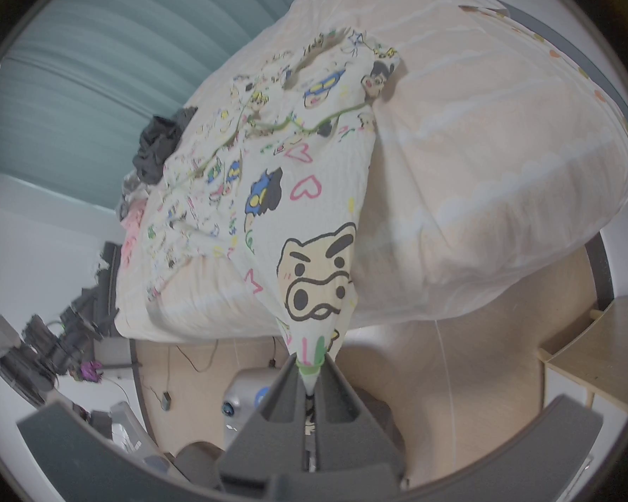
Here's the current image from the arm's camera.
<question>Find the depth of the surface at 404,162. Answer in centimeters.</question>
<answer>approximately 13.0 centimeters</answer>
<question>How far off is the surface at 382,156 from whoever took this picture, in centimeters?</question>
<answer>approximately 13.7 centimeters</answer>
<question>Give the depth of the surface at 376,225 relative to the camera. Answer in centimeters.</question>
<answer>approximately 13.2 centimeters</answer>
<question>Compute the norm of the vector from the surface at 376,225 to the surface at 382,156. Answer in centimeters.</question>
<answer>approximately 6.0 centimeters</answer>
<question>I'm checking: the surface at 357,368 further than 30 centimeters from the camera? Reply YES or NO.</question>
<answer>YES</answer>
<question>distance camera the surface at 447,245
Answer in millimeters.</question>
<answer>approximately 114 millimeters</answer>
